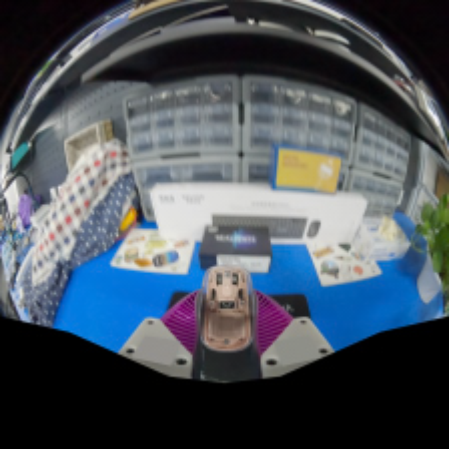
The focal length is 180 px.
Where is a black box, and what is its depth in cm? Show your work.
Position in the image: (249, 249)
Endpoints: (201, 249), (269, 249)
Size in pixels = 269 - 201 = 68 px
Real size ≈ 13.8 cm
Depth = focal length * real size / size in pixels = 180 * 13.8 / 68 = 36.5 cm
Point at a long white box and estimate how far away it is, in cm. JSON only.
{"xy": [179, 209], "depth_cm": 39.7}
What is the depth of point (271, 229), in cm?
40.6
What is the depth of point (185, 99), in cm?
30.6
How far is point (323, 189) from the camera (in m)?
0.335
